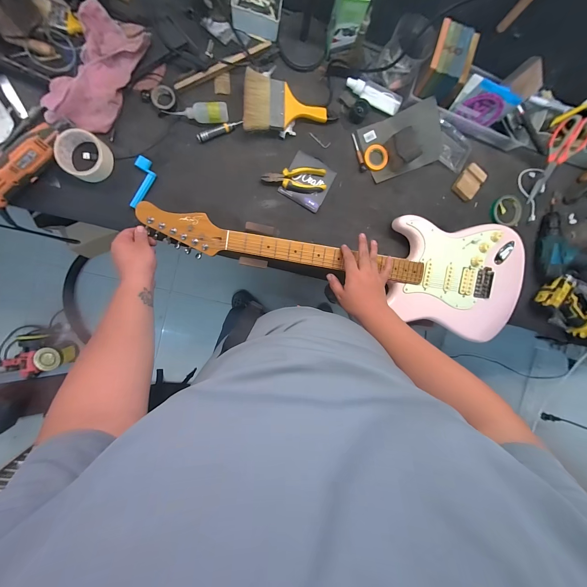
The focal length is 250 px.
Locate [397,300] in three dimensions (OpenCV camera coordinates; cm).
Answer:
(39.3, 2.8, 94.2)

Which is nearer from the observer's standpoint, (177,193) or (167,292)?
(177,193)

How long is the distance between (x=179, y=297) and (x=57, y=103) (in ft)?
3.02

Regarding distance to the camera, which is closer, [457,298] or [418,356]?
[418,356]

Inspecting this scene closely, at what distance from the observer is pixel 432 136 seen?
0.63m

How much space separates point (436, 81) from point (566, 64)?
0.932ft

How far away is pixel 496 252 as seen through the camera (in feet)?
2.14

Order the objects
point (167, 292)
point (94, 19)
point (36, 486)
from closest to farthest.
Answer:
point (36, 486) → point (94, 19) → point (167, 292)

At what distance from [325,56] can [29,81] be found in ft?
2.12

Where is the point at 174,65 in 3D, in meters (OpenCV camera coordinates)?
(-0.260, -0.499, 0.547)

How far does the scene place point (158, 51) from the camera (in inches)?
20.79

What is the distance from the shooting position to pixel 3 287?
1.29 metres

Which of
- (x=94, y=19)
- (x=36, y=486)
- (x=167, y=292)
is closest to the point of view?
(x=36, y=486)

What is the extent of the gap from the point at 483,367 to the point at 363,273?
3.781 ft

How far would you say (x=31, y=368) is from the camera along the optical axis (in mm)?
1116

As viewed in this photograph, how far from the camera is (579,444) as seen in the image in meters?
0.84

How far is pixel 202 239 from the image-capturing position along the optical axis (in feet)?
1.76

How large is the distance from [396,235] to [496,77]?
420 millimetres

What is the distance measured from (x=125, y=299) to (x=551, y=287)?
1.04 metres

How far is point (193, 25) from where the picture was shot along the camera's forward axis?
1.817 ft

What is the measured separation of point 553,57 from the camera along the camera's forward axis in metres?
0.54

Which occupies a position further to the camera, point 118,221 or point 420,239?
point 420,239

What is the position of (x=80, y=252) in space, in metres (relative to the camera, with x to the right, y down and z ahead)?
(-0.987, -0.188, 1.158)
